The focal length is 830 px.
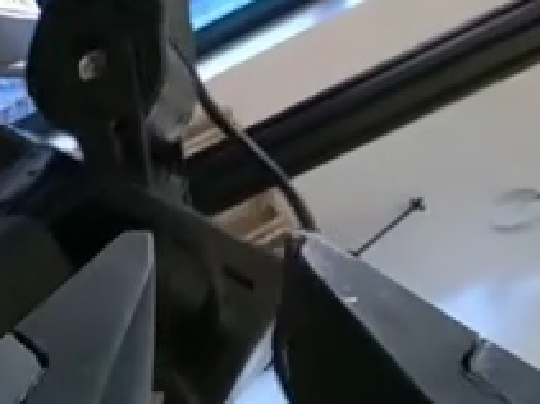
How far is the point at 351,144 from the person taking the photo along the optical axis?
0.55 metres

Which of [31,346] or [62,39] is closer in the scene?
[31,346]

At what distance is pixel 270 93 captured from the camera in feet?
11.10

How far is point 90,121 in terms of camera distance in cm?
30.1

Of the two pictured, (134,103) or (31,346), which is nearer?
(31,346)

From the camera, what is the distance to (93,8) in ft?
1.01

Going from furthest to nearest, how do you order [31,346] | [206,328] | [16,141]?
[16,141]
[206,328]
[31,346]

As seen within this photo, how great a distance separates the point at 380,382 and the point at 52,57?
0.26 meters

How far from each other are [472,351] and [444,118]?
10.695 feet

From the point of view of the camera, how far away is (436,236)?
348.8cm

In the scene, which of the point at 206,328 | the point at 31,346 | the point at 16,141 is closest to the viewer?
the point at 31,346

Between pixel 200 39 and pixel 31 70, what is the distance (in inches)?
129.46

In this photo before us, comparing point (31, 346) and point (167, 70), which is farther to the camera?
point (167, 70)

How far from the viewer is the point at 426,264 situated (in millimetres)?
3530

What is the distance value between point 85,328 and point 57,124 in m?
0.24

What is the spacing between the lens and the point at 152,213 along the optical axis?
29.2 centimetres

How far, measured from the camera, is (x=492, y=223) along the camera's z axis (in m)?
3.45

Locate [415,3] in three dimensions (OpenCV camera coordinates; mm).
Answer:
(562, -782, 3323)

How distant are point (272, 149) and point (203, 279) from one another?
0.841 ft

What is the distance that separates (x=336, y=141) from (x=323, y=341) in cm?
46.1

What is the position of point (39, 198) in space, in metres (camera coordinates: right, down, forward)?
(-0.081, -0.001, 0.284)

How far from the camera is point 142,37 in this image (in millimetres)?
308

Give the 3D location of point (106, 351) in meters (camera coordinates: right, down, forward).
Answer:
(-0.014, 0.013, 0.071)
